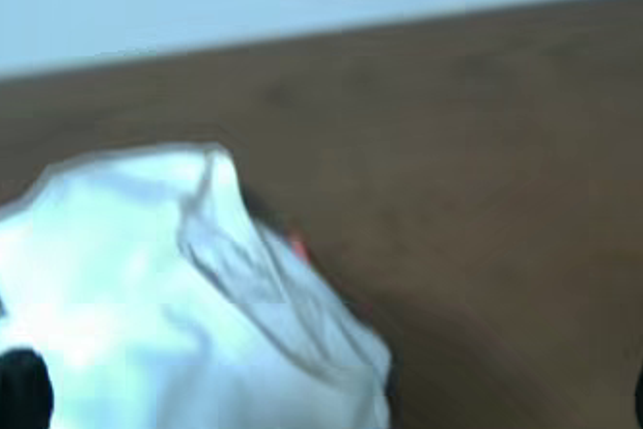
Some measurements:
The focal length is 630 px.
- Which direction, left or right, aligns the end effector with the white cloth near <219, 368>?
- left
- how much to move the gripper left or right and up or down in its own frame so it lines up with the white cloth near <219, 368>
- You'd move 2.3 inches left and 5.7 inches down.
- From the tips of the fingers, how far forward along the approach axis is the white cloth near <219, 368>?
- 5.8 inches from the fingertips.
